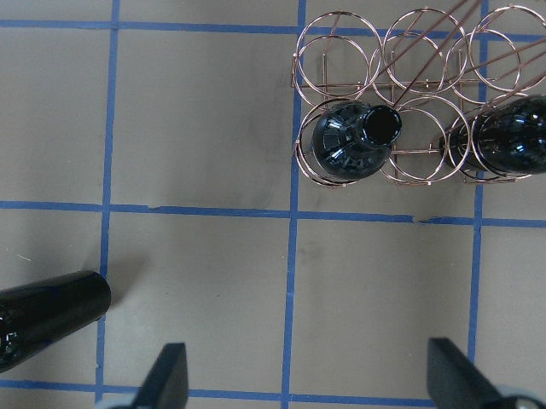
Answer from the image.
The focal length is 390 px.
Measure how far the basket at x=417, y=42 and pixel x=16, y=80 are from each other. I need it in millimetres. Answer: 526
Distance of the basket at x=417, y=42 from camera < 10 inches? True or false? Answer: False
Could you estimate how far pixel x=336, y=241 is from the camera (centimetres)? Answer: 51.1
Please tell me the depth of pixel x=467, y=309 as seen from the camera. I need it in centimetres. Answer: 51.0
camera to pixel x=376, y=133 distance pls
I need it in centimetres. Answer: 25.7
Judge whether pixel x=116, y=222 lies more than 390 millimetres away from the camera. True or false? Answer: True
